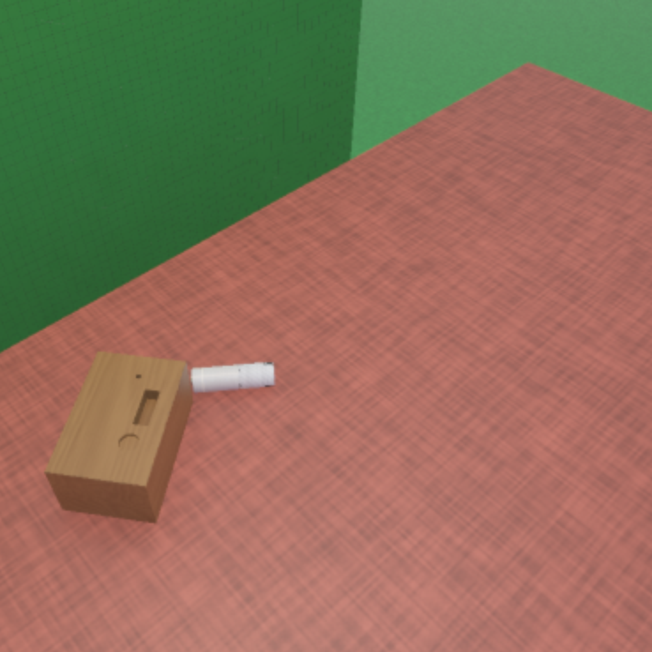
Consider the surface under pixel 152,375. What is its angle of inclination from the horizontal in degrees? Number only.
0
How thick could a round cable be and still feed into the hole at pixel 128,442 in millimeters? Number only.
16
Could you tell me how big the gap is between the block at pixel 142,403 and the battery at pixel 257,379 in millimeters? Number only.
5
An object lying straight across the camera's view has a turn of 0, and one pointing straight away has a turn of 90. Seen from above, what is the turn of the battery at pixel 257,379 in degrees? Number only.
8
